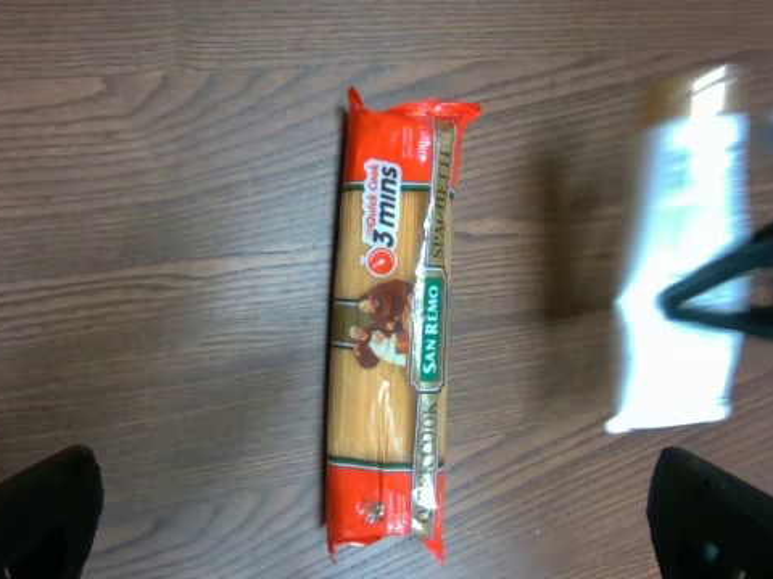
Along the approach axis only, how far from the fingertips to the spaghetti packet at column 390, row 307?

That'd be 226 mm.

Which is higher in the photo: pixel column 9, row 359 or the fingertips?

Pixel column 9, row 359 is higher in the photo.

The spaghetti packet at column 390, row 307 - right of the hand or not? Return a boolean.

true

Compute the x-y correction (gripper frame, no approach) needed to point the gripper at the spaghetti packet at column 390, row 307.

Move 16 mm right and 85 mm down.

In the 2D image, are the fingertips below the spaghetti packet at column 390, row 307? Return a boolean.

True.

